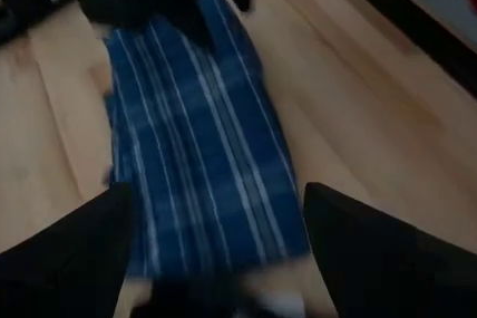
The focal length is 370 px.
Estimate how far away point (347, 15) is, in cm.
39.5
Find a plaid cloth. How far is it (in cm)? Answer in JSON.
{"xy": [201, 156], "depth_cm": 36.2}
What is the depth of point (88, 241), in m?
0.07
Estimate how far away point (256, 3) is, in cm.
43.8
